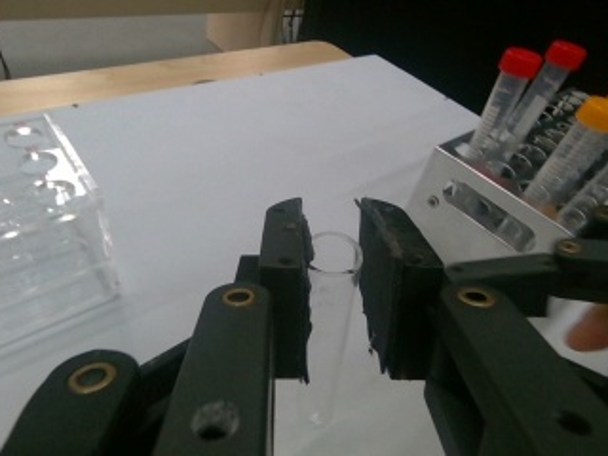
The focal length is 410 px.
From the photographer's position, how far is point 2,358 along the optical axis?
0.192 meters

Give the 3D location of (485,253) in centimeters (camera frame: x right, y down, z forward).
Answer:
(11.8, 1.7, 27.3)

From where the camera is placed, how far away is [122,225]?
266 millimetres

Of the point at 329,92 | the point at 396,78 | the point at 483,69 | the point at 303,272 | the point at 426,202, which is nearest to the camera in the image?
the point at 303,272

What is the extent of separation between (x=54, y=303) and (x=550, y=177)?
0.961 feet

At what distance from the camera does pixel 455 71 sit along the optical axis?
1.062 metres

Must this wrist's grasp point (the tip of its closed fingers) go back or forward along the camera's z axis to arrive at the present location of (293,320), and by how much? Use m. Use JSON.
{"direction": "back", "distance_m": 0.031}

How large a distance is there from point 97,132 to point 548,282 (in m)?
0.331

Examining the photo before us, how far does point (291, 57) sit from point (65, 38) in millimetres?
1870

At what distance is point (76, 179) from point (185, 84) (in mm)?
303

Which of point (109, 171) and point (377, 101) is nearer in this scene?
point (109, 171)

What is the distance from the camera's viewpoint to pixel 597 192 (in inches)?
9.23

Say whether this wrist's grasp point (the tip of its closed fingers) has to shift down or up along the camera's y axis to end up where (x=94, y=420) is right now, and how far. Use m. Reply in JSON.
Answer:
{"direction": "down", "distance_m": 0.017}

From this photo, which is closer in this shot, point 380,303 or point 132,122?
point 380,303

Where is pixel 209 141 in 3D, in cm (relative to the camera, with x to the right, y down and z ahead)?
(-8.1, -7.4, 35.2)

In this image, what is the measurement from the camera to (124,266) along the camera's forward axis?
0.803ft

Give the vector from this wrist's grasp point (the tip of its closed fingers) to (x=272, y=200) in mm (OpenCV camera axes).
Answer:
(-29, -28, 201)

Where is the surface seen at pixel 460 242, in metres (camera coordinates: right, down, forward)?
(0.106, 0.010, 0.283)

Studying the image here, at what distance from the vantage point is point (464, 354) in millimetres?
64

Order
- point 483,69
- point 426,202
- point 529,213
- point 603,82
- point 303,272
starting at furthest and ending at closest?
1. point 483,69
2. point 603,82
3. point 426,202
4. point 529,213
5. point 303,272

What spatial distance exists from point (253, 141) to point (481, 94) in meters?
0.845

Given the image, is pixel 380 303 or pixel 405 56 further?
pixel 405 56

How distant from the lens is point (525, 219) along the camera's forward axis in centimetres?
24.5

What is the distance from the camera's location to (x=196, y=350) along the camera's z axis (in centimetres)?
6.0

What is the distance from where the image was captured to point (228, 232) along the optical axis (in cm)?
28.0

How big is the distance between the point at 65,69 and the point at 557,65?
6.395 feet

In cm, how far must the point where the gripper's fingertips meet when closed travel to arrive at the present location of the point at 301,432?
12.3
